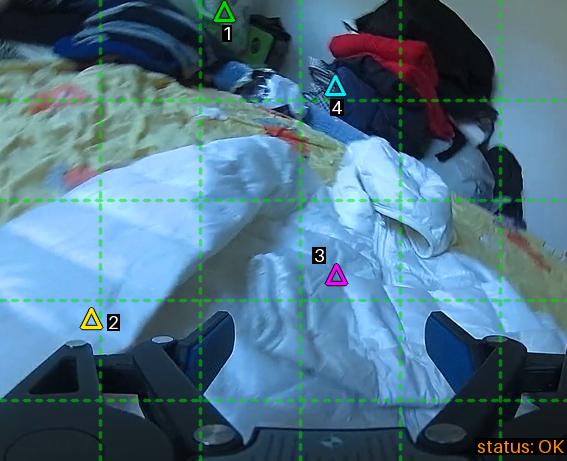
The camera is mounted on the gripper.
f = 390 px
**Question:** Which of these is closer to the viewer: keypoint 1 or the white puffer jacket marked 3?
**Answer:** I'd say the white puffer jacket marked 3.

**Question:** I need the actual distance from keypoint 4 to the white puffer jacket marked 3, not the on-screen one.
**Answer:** My estimate is 146.5 cm.

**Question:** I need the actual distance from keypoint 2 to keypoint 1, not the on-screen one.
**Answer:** I'd say 217.2 cm.

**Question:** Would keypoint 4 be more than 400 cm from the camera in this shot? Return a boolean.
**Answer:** false

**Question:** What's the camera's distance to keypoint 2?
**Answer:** It's 17.8 cm away.

